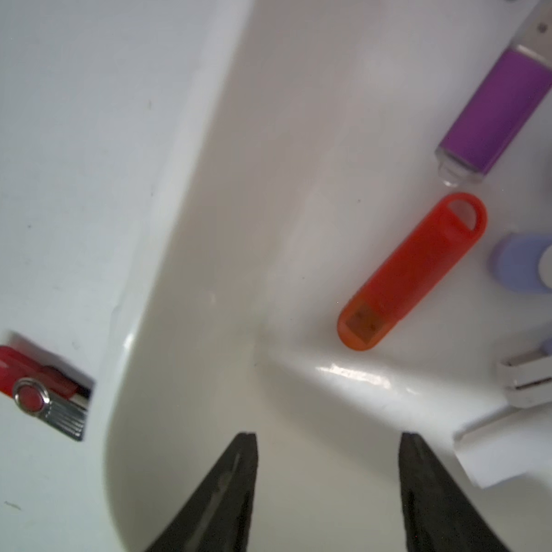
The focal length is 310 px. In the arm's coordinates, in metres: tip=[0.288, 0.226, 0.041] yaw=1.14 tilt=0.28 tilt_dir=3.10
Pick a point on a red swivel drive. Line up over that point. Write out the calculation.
Red swivel drive: at (450, 228)
Where the gripper would land: (328, 388)
Gap right in the image ≈ 0.041 m
Gap up in the image ≈ 0.063 m
Image right, in the arm's axes = (cos(yaw), sin(yaw)) = (cos(1.14), sin(1.14)) = (0.418, 0.909)
Image up, in the arm's axes = (-sin(yaw), cos(yaw)) = (-0.909, 0.418)
Move = gap right · image right + gap up · image up = 0.041 · (0.418, 0.909) + 0.063 · (-0.909, 0.418) = (-0.040, 0.064) m
Goal = tip + move = (0.288, 0.226) + (-0.040, 0.064) = (0.248, 0.290) m
Distance to move = √((-0.040)² + 0.064²) = 0.075 m
Lined up before moving (within 0.02 m)? 0.075 ≥ 0.02, so no
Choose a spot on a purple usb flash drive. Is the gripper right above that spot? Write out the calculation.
Purple usb flash drive: at (529, 66)
Where the gripper would land: (328, 388)
Gap right in the image ≈ 0.059 m
Gap up in the image ≈ 0.107 m
Image right, in the arm's axes = (cos(yaw), sin(yaw)) = (cos(1.14), sin(1.14)) = (0.418, 0.909)
Image up, in the arm's axes = (-sin(yaw), cos(yaw)) = (-0.909, 0.418)
Move = gap right · image right + gap up · image up = 0.059 · (0.418, 0.909) + 0.107 · (-0.909, 0.418) = (-0.073, 0.098) m
Goal = tip + move = (0.288, 0.226) + (-0.073, 0.098) = (0.215, 0.324) m
Distance to move = √((-0.073)² + 0.098²) = 0.122 m
Lined up (within 0.02 m)? 0.122 ≥ 0.02, so no
